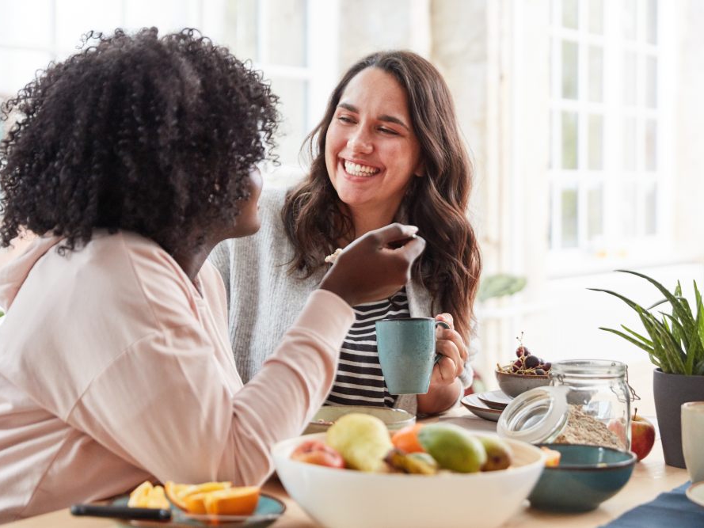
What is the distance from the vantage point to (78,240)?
3.86 ft

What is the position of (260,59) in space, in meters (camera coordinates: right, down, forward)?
(-0.36, -0.82, 3.80)

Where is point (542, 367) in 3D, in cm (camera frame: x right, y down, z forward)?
(34, 19, 171)

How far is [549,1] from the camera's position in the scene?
16.7 ft

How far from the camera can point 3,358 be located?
118cm

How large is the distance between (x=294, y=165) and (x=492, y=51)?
109 centimetres

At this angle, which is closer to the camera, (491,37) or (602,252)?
(491,37)

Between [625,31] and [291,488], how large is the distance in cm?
546

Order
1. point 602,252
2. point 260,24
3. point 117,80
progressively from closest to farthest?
point 117,80
point 260,24
point 602,252

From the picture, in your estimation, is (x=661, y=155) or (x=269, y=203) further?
(x=661, y=155)

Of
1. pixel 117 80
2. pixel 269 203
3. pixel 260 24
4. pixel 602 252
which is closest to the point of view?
pixel 117 80

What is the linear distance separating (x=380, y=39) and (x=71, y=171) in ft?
9.77

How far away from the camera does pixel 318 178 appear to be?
88.6 inches

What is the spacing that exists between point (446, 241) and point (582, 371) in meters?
0.84

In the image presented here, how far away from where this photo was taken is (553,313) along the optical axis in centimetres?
487

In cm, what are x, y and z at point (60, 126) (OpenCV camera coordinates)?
(-37, -18, 121)

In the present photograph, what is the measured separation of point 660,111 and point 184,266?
217 inches

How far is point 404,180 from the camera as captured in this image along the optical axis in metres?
2.18

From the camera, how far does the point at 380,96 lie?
7.08ft

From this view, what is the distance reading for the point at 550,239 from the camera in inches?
212

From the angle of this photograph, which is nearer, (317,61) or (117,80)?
(117,80)

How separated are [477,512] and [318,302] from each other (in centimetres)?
37

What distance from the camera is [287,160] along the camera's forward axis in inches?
153
